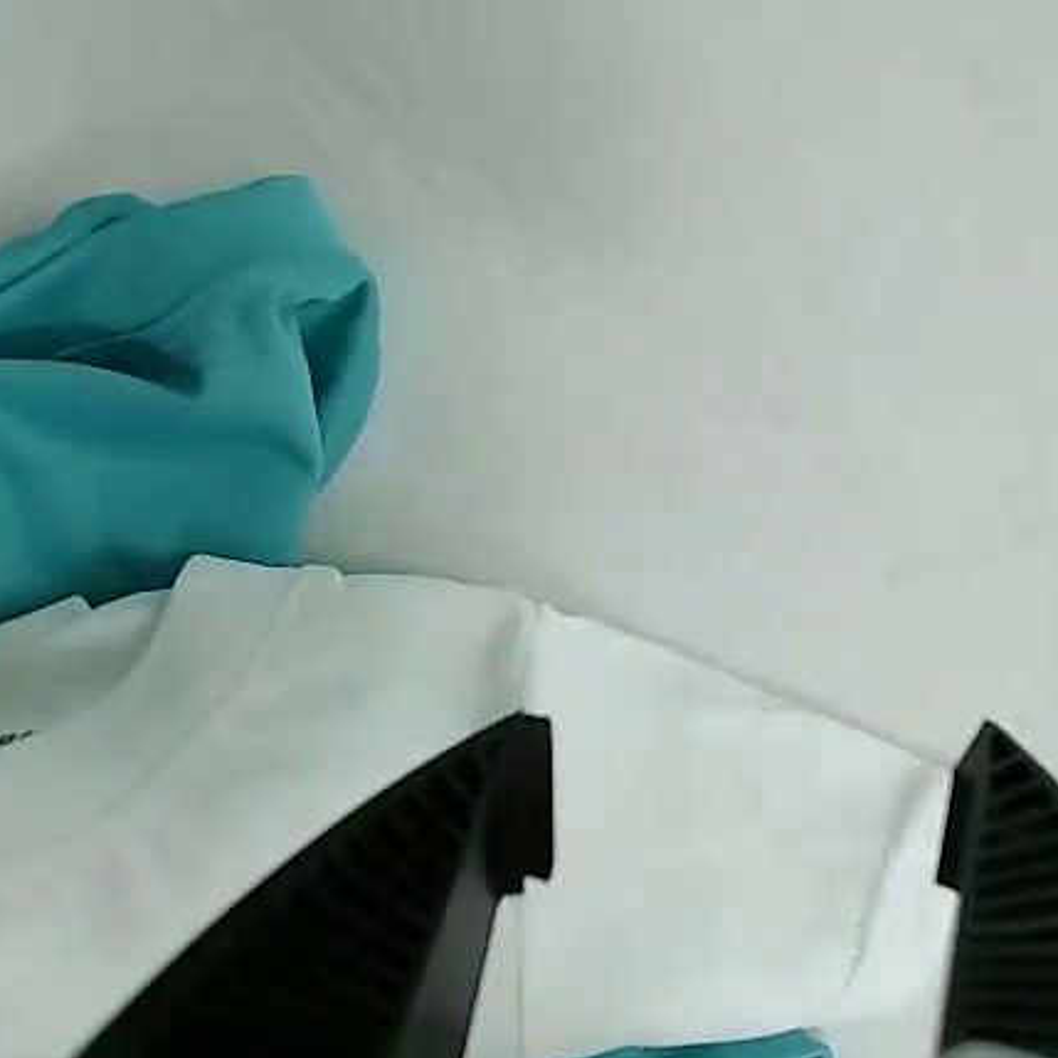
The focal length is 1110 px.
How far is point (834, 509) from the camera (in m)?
0.24
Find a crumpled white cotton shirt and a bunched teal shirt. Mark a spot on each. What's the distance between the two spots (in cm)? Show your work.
Crumpled white cotton shirt: pixel (159, 741), depth ≈ 19.9 cm
Bunched teal shirt: pixel (90, 457), depth ≈ 21.4 cm
Gap across the image ≈ 5.6 cm
Depth gap = 21.4 - 19.9 = 1.5 cm
Distance = sqrt(gap across the image^2 + depth gap^2) = sqrt(5.6^2 + 1.5^2) = 5.8 cm
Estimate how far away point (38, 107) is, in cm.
24.2
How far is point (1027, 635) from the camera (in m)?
0.24
